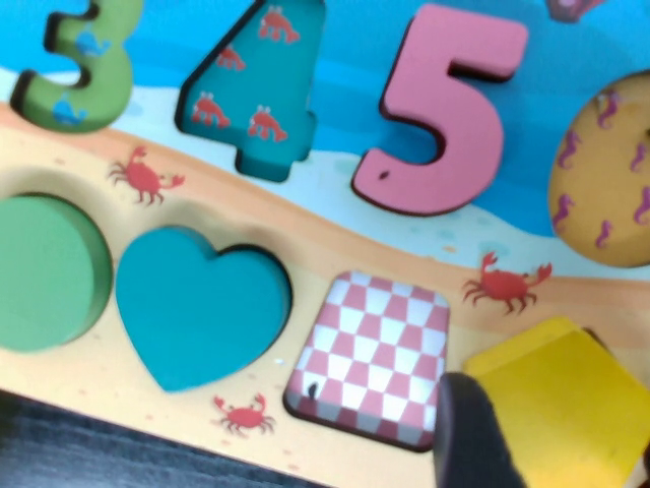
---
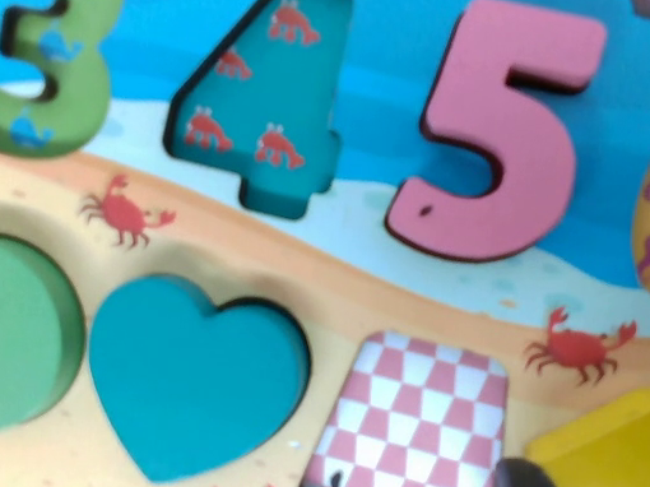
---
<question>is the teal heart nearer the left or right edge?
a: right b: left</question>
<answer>b</answer>
